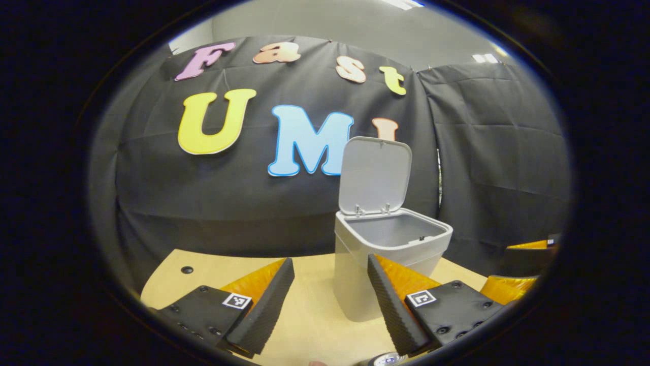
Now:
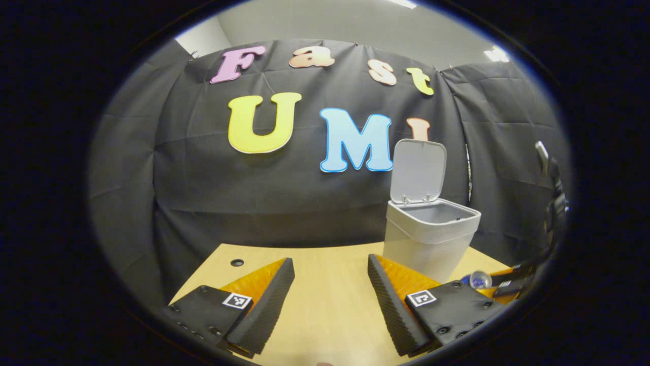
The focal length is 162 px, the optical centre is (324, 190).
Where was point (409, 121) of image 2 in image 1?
[375, 121]
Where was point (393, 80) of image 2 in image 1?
[362, 78]
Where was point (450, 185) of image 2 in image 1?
[417, 191]
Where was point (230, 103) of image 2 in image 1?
[185, 101]
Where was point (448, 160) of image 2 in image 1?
[414, 163]
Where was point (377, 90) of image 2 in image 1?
[342, 88]
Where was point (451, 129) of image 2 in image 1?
[422, 131]
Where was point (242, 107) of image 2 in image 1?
[196, 104]
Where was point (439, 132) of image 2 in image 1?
[407, 134]
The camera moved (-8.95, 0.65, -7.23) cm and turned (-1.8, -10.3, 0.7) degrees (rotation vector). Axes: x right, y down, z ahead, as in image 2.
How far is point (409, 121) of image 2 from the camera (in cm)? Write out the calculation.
Match in image 1: (375, 121)
Lens distortion: too large to triangulate
Estimated depth ≈ 72.2 cm
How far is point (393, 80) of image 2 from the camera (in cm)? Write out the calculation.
Match in image 1: (362, 78)
Lens distortion: too large to triangulate
Estimated depth ≈ 67.4 cm
